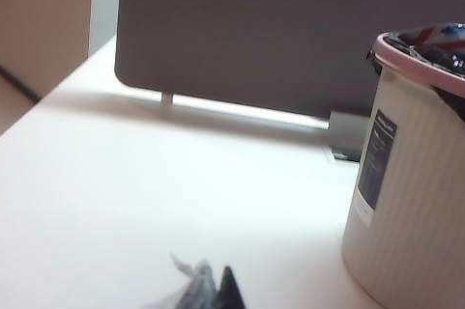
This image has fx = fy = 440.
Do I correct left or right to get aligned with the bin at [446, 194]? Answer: right
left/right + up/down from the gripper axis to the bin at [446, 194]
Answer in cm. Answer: 17.1 to the right; 17.7 down
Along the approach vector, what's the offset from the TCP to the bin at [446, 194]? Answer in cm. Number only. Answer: 24.1
